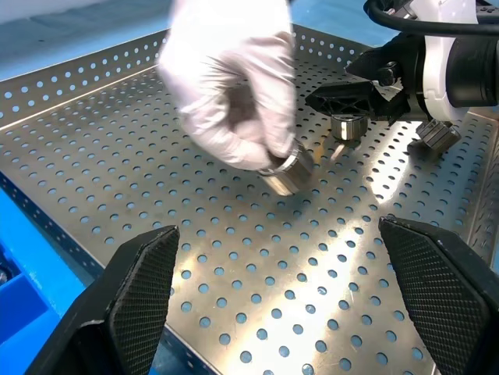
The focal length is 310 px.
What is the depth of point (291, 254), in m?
0.217
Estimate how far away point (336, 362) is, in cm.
16.8
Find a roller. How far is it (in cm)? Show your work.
Pixel: (286, 174)
Edges: (272, 188), (311, 155)
Size in pixels = √((311 − 272)² + (188 − 155)²) = 51 px
Real size ≈ 3.7 cm
Distance from the camera = focal length × real size ÷ size in pixels = 310 × 3.7 ÷ 51 = 22.5 cm
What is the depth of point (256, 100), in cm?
17.6
